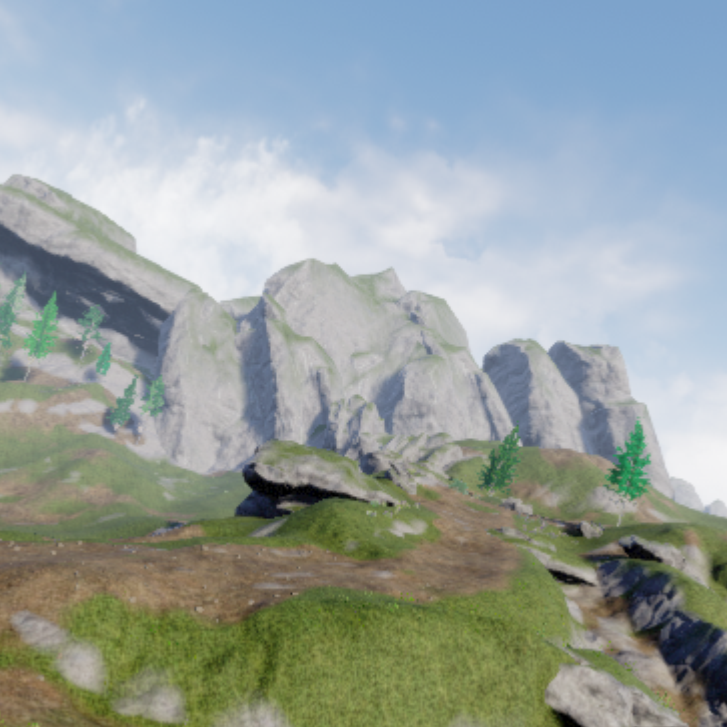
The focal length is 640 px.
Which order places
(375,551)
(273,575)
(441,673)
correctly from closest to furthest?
(441,673) < (273,575) < (375,551)

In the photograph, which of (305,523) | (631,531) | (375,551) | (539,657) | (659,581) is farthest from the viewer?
(631,531)

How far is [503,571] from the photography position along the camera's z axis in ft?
122

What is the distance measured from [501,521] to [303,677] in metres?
39.7

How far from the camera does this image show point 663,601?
43.3 m

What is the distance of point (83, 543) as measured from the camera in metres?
30.6

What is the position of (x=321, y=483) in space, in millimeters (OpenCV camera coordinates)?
(-3770, 10164, 52129)

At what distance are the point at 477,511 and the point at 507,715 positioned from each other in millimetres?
38869

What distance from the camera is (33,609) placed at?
20432mm

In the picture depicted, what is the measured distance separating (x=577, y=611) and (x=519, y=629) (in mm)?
18256

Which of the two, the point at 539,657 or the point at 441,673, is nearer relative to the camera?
the point at 441,673

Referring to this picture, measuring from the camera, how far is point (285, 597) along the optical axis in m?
25.3

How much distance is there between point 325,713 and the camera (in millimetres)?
20757

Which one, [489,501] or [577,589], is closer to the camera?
[577,589]

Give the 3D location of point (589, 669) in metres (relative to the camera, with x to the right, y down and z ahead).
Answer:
(8.18, 11.57, 24.64)

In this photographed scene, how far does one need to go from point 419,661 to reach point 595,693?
6441mm

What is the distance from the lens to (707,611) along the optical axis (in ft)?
138

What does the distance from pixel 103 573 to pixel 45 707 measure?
7182mm

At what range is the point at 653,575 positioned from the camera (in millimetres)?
46465

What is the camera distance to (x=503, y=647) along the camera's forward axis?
80.9 feet

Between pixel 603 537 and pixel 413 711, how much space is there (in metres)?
43.9

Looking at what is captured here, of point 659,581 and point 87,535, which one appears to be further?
point 87,535

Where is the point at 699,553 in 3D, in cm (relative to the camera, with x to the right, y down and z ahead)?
(2685, 1612, 5686)
